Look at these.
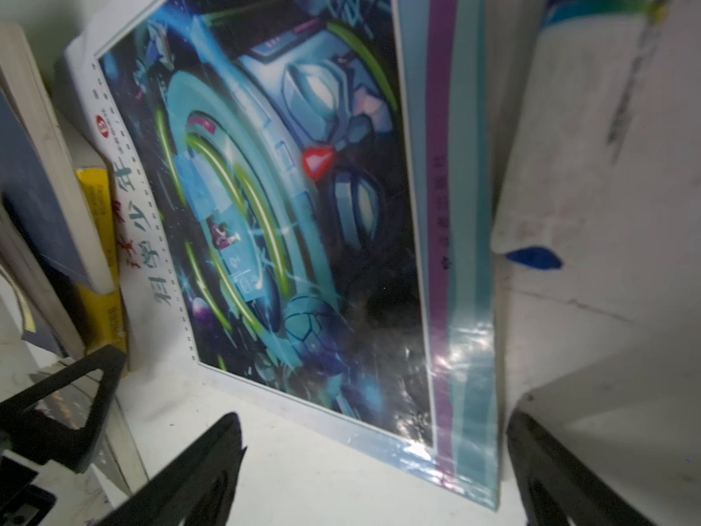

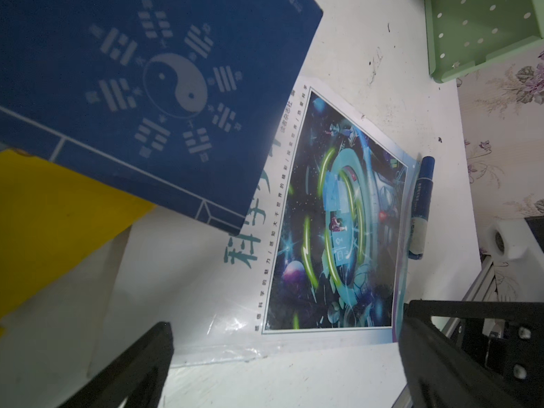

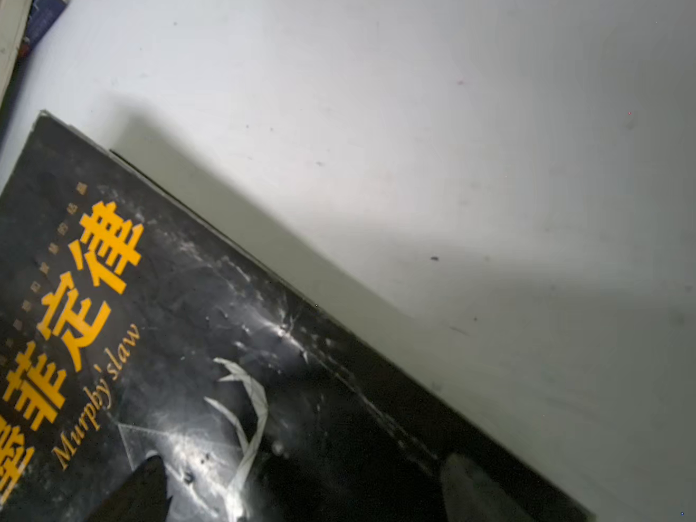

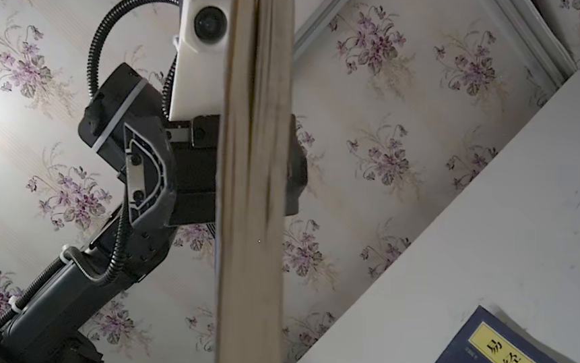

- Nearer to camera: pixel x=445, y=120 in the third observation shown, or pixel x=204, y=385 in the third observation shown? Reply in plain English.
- Pixel x=204, y=385 in the third observation shown, it seems.
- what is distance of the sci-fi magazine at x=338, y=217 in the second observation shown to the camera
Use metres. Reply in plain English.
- I'd say 0.199 meters.
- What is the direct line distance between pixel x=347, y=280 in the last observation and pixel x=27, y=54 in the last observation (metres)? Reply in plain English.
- That's roughly 0.698 meters.
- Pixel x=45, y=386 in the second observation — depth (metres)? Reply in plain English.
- Its depth is about 0.098 meters.
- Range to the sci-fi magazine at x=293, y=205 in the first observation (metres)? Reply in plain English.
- That's 0.113 meters.
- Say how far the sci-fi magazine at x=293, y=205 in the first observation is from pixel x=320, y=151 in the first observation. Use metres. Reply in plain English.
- It's about 0.023 meters.
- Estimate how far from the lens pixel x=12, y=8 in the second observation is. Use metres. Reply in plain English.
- Maybe 0.078 meters.
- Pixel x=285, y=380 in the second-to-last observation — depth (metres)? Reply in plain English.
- 0.104 meters.
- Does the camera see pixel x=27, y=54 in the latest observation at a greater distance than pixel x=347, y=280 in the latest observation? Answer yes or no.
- no
